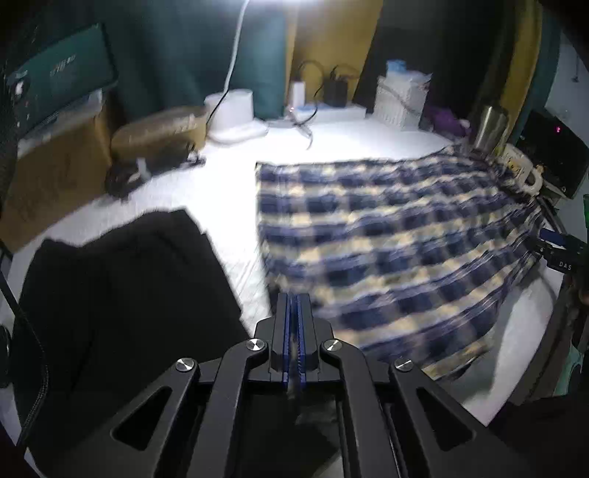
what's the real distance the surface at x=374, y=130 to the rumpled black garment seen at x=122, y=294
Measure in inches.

20.1 inches

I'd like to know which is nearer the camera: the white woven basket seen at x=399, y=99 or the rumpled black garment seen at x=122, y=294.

the rumpled black garment

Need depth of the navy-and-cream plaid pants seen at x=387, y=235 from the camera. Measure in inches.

8.4 inches

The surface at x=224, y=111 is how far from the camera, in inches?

13.1 inches

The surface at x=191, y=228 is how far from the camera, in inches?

8.2 inches

